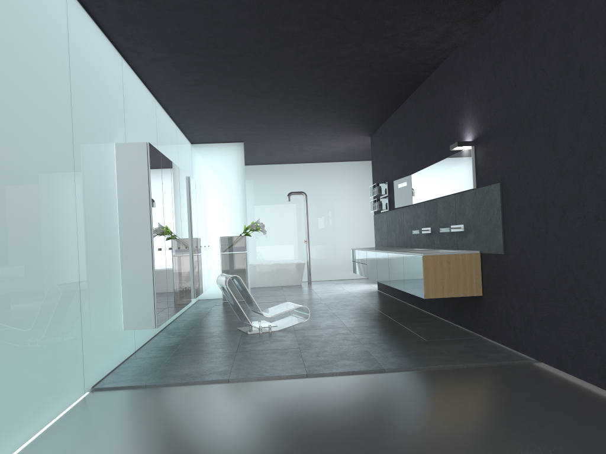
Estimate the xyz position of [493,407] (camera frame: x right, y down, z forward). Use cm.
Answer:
(144, 129, 398)

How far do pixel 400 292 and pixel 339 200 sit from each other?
6590 millimetres

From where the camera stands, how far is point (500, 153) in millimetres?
5852

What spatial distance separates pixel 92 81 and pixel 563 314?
5178 mm

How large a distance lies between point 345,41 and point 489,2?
174cm

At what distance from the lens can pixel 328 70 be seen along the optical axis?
7.68 meters

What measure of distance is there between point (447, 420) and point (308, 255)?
12216 mm

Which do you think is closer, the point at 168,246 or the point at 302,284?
the point at 168,246

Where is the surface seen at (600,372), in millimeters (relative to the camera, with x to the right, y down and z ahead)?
(2402, 1084, 4230)

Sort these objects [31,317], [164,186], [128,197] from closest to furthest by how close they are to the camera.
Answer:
1. [31,317]
2. [128,197]
3. [164,186]

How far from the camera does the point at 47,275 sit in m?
4.16

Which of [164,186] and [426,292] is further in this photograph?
[164,186]

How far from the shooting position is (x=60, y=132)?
179 inches

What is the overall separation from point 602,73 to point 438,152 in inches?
153

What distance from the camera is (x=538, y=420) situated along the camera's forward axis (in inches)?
145

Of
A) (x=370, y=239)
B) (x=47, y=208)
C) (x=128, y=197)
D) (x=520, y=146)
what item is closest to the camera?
(x=47, y=208)

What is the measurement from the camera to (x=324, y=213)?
16.7 m

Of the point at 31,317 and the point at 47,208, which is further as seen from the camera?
the point at 47,208

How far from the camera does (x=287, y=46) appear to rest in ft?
21.9

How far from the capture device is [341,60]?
7.25 metres

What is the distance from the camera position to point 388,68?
7.73 metres

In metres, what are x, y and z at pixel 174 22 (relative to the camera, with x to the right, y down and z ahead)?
(-1.42, -2.38, 5.78)

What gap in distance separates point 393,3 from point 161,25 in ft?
8.36
